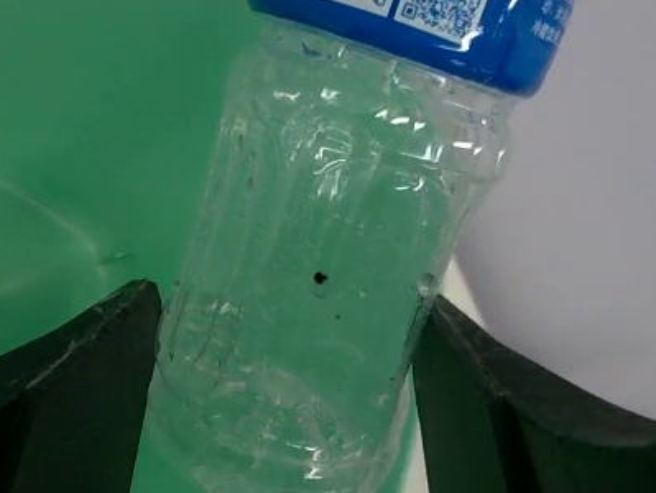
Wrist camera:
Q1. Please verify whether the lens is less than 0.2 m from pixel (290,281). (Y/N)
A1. Y

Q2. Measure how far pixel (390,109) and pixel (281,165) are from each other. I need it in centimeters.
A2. ~2 cm

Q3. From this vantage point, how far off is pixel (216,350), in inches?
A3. ~5 in

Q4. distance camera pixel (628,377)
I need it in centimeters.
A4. ~71 cm

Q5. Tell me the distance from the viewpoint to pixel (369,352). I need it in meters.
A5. ~0.12 m

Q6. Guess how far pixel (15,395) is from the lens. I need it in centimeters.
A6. ~8 cm

